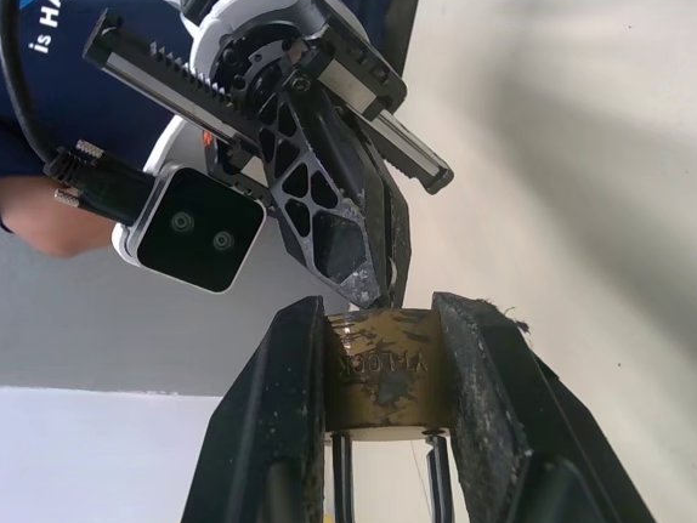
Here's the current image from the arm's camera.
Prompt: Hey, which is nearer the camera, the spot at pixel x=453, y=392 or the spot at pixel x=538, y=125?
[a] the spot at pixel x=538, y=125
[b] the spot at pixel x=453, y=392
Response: [b]

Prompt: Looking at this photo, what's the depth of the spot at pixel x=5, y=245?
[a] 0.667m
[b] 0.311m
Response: [a]

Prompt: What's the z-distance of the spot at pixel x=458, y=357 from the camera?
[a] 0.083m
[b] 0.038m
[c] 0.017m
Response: [a]

